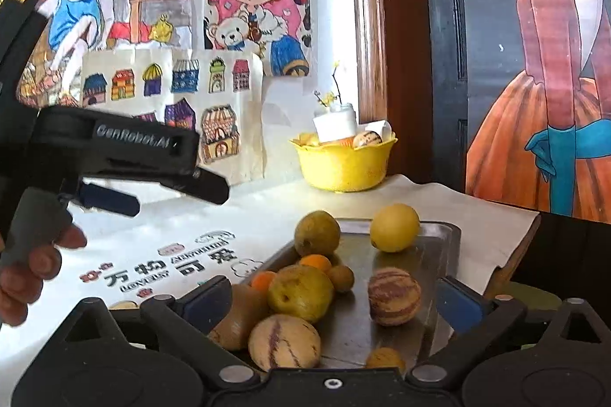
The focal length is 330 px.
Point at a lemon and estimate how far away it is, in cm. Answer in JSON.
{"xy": [395, 227], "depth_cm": 36.1}
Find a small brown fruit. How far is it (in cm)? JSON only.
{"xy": [385, 358], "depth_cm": 19.2}
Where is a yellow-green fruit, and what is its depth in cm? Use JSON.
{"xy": [300, 292], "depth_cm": 24.5}
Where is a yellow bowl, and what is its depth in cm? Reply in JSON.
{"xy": [344, 164], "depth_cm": 57.5}
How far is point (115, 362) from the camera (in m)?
0.05
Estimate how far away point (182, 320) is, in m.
0.07
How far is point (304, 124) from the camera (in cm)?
71.0
